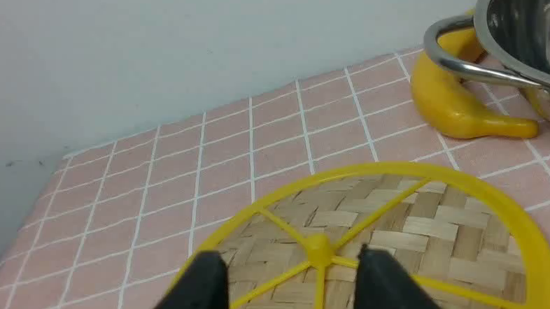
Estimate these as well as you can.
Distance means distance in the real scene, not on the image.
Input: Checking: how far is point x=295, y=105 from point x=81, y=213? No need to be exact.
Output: 8 inches
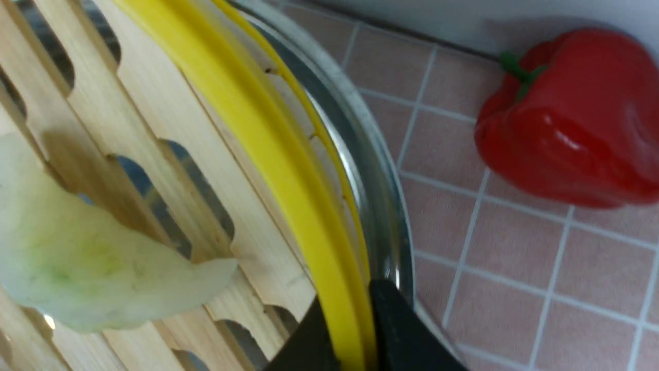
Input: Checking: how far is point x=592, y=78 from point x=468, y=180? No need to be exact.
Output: 3 inches
